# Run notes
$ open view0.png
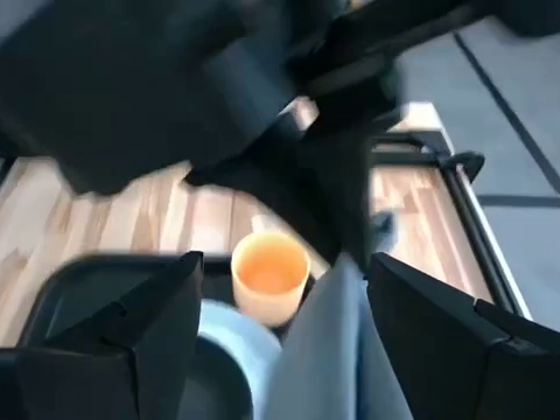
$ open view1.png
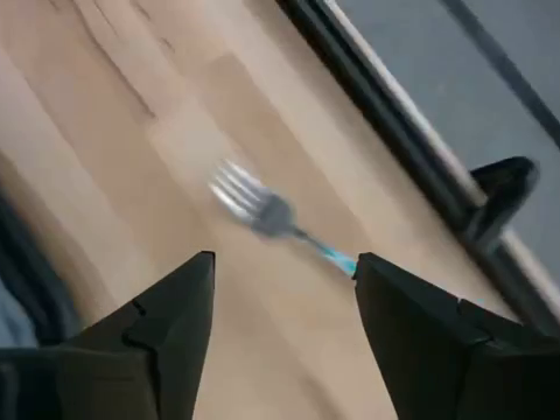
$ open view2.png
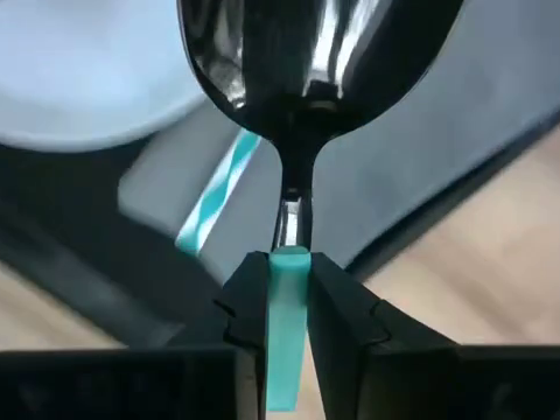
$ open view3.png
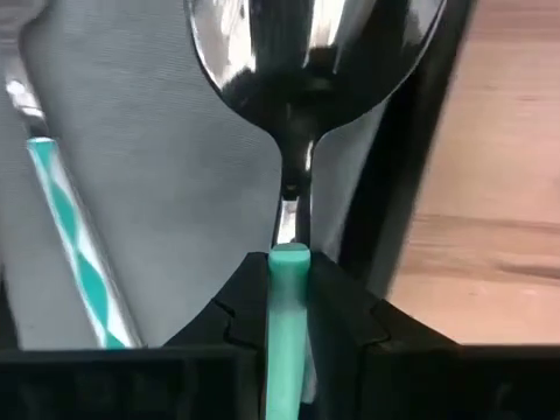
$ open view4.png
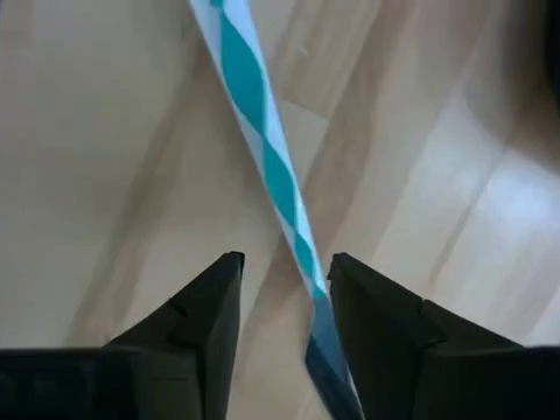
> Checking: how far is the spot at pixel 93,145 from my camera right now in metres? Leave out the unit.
0.123
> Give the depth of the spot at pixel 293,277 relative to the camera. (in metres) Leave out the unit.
0.165
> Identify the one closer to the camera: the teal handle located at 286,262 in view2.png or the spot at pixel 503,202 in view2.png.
teal handle located at 286,262 in view2.png
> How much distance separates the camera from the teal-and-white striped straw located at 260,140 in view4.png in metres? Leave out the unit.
0.130
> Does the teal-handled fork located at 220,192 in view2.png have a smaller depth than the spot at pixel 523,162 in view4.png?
no
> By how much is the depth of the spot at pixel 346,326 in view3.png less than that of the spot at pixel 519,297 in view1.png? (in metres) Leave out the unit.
0.237
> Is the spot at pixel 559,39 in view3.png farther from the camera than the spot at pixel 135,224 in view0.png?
no
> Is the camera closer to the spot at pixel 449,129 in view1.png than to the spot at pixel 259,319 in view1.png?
no
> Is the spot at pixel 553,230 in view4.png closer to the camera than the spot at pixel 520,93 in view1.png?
yes
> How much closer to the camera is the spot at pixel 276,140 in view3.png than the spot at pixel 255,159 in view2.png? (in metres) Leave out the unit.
0.111
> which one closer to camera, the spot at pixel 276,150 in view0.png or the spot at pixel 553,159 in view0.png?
spot at pixel 276,150 in view0.png
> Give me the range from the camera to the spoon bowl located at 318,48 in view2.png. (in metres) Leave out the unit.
0.086
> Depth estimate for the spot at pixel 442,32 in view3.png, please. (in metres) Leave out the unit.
0.090
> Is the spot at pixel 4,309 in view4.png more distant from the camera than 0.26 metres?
no
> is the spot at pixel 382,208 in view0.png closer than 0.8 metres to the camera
yes
